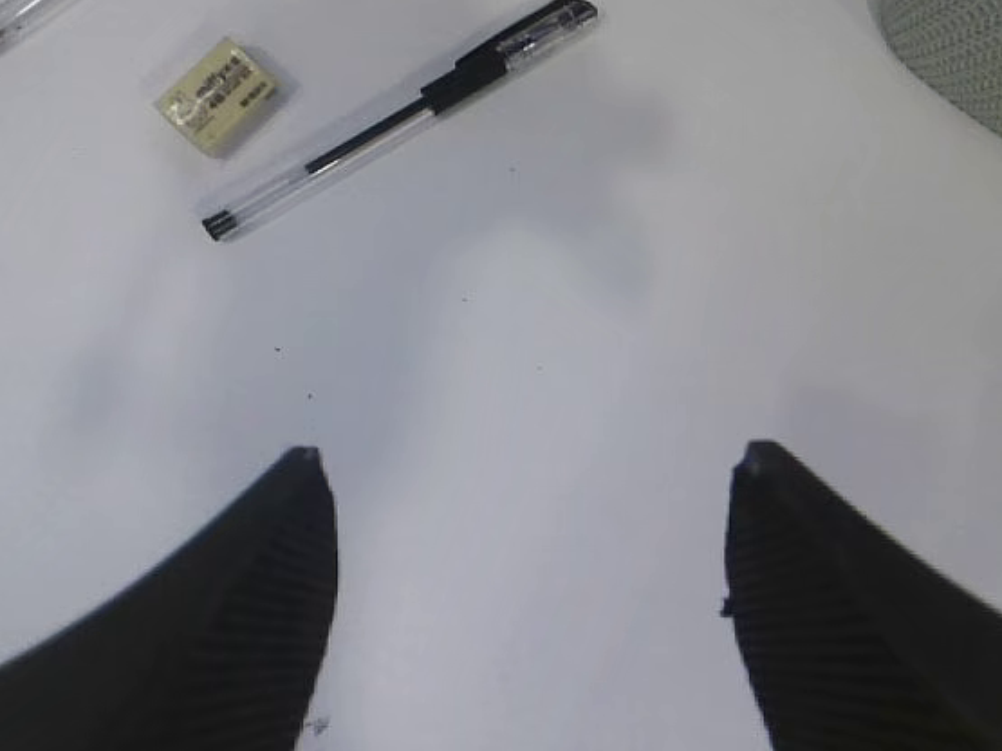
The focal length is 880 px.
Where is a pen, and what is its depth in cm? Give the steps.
Pixel: (540, 33)
Edge pixels: (208, 230), (591, 4)
Size in pixels = √((591 - 208)² + (230 - 4)²) = 445 px
Actual size ≈ 15.0 cm
Depth = focal length × actual size / size in pixels = 880 × 15.0 / 445 = 29.7 cm
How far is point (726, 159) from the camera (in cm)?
32.1
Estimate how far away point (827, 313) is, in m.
0.324
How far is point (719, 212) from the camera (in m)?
0.320
